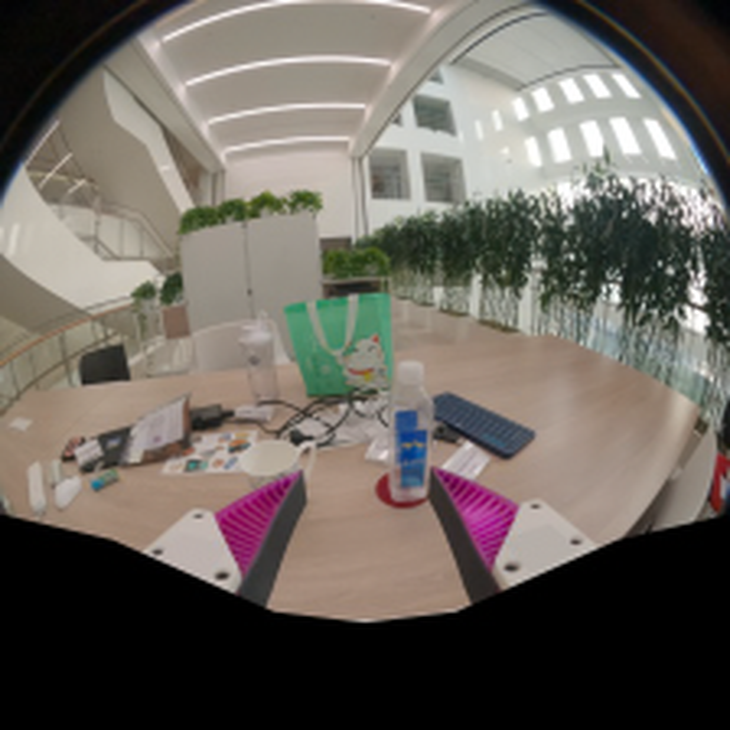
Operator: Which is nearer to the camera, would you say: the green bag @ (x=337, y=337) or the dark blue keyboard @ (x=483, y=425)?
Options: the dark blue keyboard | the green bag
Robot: the dark blue keyboard
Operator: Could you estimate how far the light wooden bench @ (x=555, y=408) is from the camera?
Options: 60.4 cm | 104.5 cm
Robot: 60.4 cm
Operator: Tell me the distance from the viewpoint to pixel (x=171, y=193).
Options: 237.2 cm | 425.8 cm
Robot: 425.8 cm
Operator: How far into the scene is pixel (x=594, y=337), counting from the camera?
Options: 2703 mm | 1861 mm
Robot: 1861 mm
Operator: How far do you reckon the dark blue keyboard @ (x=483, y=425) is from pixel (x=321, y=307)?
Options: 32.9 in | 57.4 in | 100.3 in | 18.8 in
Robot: 18.8 in
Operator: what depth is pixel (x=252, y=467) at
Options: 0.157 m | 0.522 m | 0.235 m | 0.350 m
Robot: 0.350 m
